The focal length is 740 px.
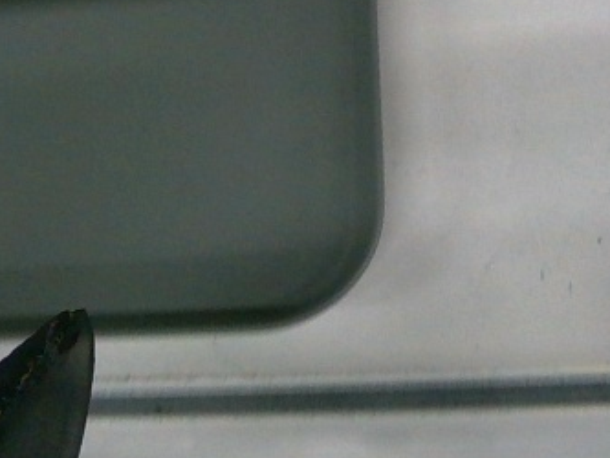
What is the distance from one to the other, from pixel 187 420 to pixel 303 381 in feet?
0.100

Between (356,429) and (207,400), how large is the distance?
0.038 m

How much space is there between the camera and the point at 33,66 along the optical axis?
23.7 centimetres

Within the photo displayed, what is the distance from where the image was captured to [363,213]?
0.196 meters

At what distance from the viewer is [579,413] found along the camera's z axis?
175mm

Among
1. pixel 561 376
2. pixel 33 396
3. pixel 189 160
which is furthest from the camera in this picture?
pixel 189 160

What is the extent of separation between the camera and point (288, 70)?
22.0cm

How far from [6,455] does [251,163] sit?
0.138 m

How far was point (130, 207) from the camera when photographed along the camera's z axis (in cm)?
21.0

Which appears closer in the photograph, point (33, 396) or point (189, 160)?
point (33, 396)

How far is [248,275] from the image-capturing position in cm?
19.7

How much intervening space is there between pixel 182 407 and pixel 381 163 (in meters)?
0.083

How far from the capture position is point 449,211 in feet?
0.645

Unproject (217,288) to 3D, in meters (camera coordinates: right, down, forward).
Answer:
(-0.023, 0.015, 0.198)

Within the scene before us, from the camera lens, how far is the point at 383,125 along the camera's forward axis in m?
0.209

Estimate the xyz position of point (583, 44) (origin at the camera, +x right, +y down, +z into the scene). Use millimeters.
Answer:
(82, -54, 210)

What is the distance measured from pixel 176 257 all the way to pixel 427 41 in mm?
98

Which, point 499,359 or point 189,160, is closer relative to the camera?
point 499,359

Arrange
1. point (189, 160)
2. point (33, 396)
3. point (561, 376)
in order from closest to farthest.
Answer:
point (33, 396)
point (561, 376)
point (189, 160)

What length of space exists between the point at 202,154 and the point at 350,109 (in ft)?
0.148

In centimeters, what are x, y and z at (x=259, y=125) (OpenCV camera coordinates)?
(-1.3, -3.1, 21.4)

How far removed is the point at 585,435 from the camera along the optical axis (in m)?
0.173
